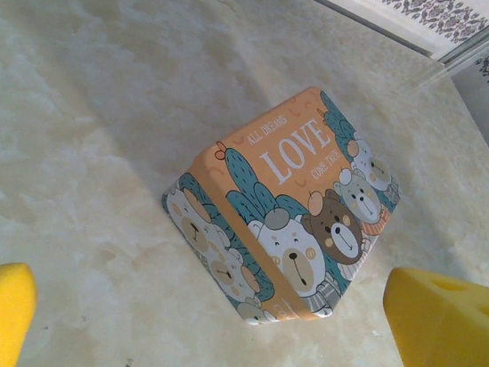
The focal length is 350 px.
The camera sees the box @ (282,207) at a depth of 234 mm.
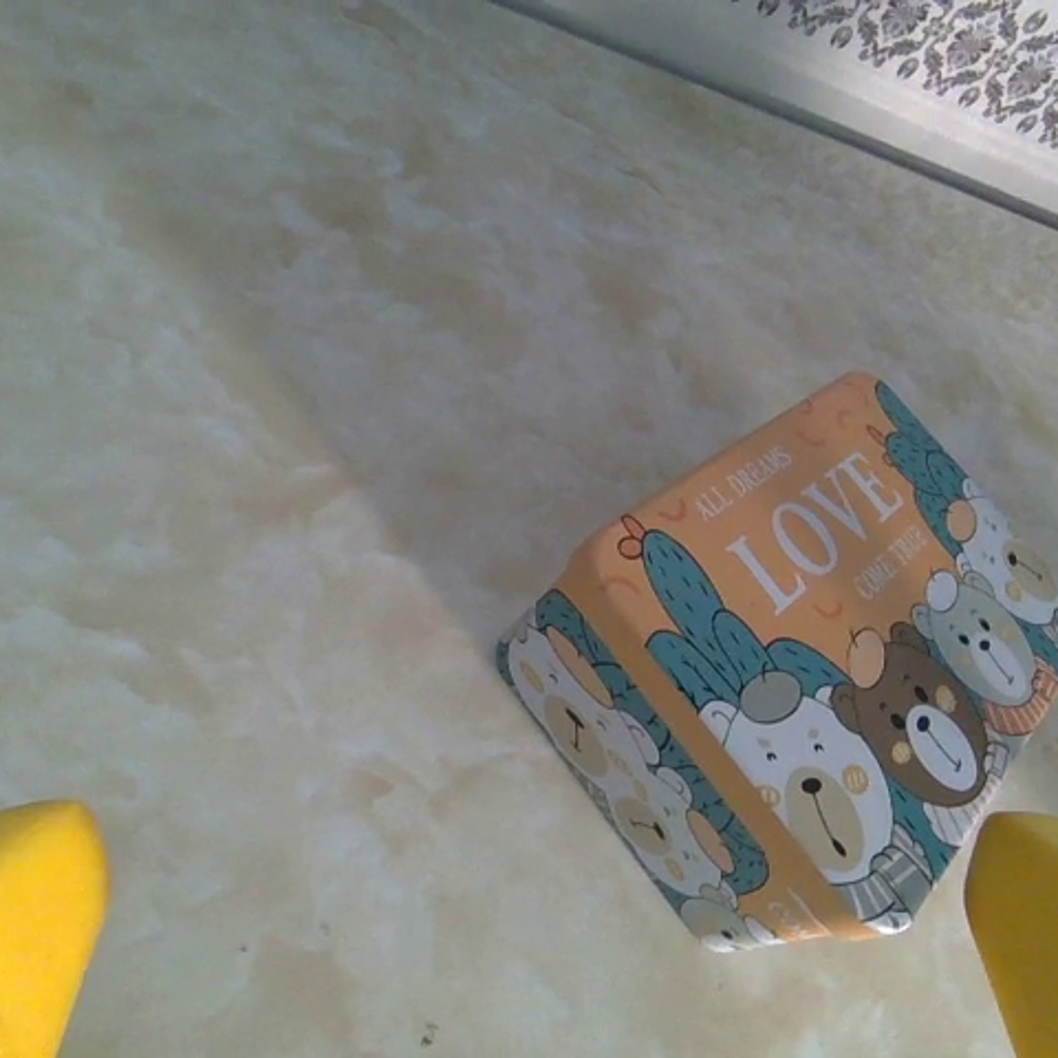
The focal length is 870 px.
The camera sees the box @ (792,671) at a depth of 242 mm.
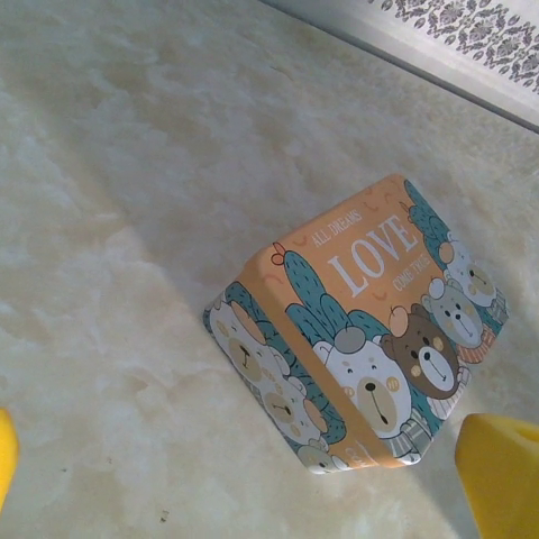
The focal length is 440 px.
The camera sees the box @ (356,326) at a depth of 232 mm.
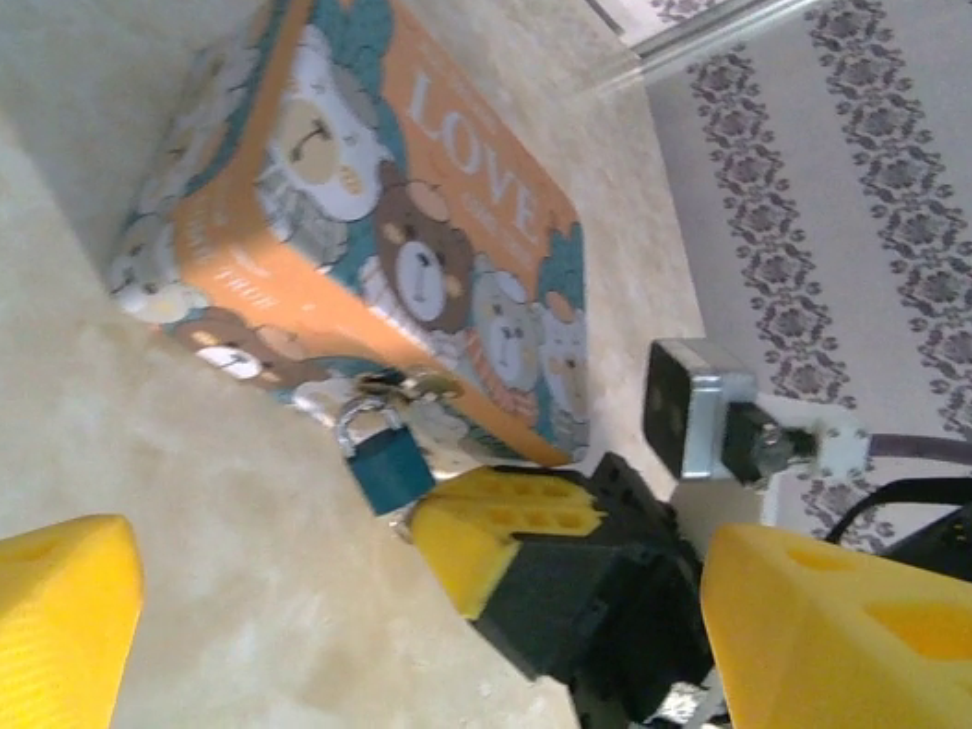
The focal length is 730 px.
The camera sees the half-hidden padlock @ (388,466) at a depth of 239 mm.
